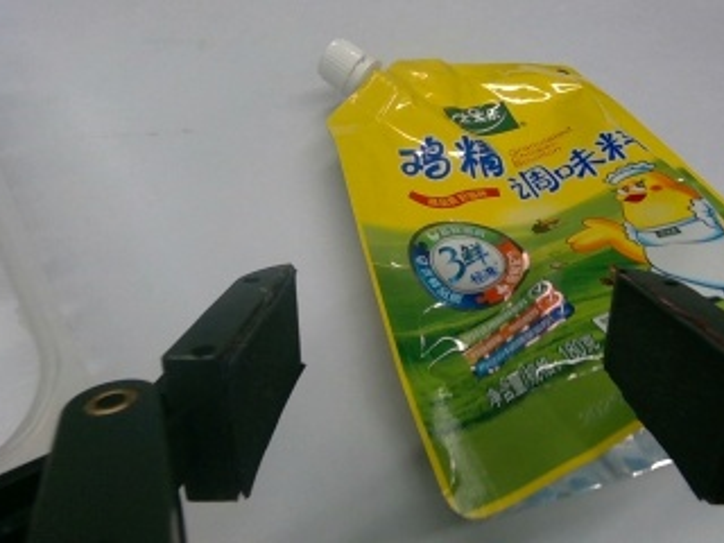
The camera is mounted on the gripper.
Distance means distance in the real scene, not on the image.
**Question:** The spot at pixel 485,59 is how far from the spot at pixel 263,478? Answer in a sentence.
**Answer:** It's about 235 mm.

**Question:** How far off is the spot at pixel 713,30 from the spot at pixel 512,279? Tell me briefly.
**Answer:** 272 mm

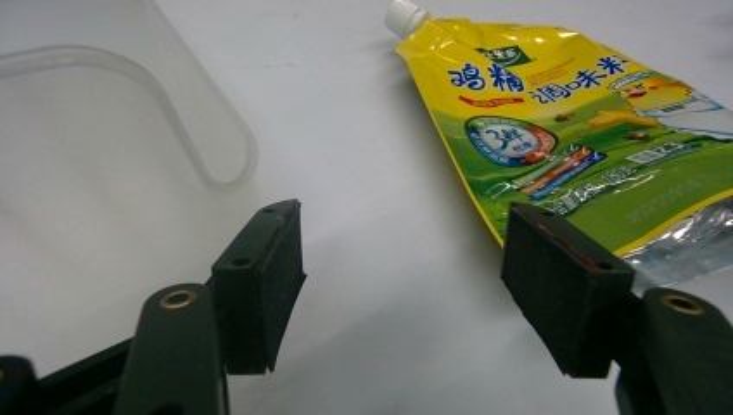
**Question:** The spot at pixel 590,114 is how far from the spot at pixel 607,76? Answer in a sentence.
**Answer:** It's about 39 mm.

**Question:** How far off is the spot at pixel 344,327 from the spot at pixel 308,108? Tell me briefly.
**Answer:** 124 mm

